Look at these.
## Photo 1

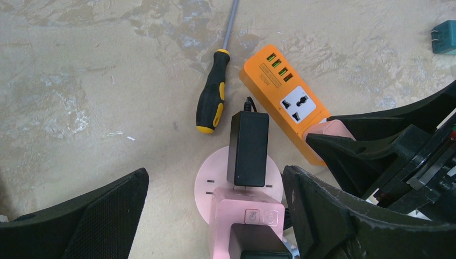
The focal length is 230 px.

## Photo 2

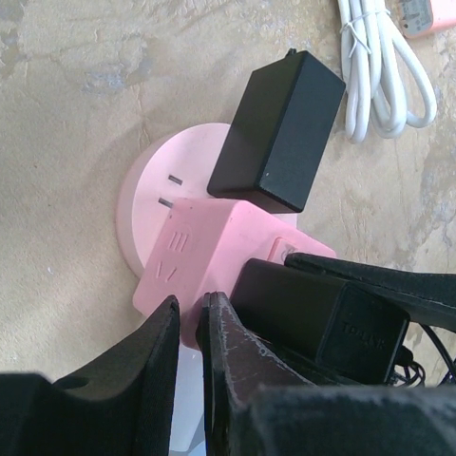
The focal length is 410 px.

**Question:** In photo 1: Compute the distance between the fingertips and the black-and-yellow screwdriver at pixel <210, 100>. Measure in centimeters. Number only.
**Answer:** 12.6

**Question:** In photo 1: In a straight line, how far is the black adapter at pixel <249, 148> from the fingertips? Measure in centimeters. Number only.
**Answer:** 7.3

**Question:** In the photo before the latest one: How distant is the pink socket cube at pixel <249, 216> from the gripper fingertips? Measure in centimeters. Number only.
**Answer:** 7.0

